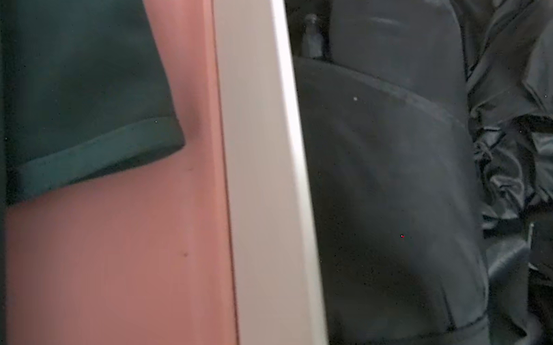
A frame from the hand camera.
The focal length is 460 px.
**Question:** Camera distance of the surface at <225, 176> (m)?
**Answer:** approx. 0.159 m

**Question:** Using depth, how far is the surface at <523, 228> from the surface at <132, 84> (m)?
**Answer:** approx. 0.126 m

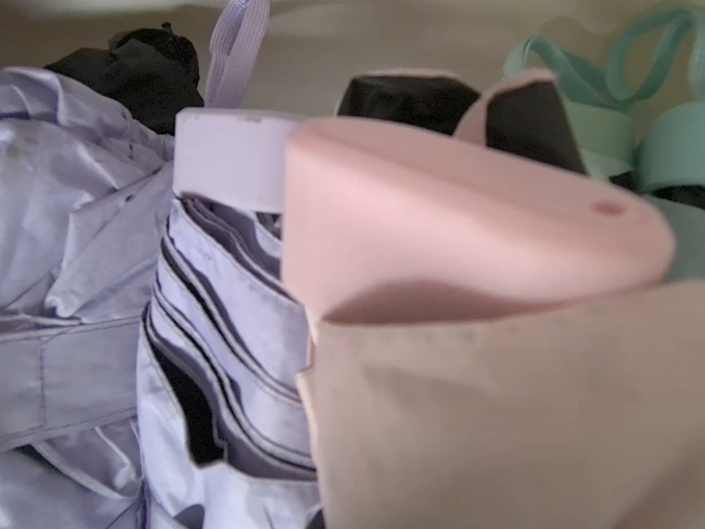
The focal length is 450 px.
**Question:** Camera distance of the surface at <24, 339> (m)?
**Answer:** approx. 0.132 m

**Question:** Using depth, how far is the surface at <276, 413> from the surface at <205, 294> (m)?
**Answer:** approx. 0.034 m

